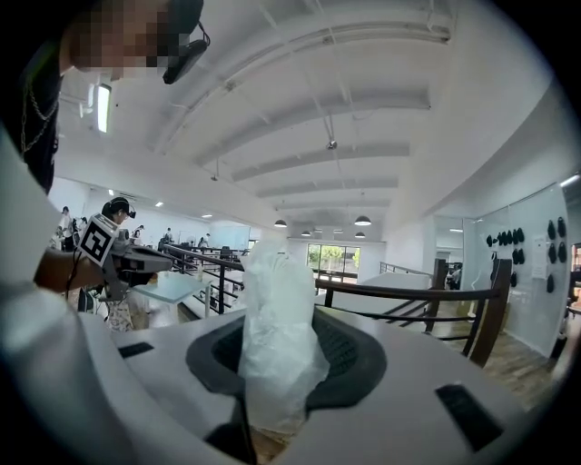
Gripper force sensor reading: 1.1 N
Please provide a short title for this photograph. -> Bright Workspace Viewed Through Fisheye Lens
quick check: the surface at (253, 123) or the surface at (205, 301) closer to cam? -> The surface at (205, 301)
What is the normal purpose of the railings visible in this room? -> Railings are normally used to prevent people from falling and to provide support.
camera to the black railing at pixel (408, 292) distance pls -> Roughly 0.78 m
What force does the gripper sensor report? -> 1.1 N
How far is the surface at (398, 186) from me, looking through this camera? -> Roughly 3.63 m
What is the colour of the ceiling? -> The ceiling is white.
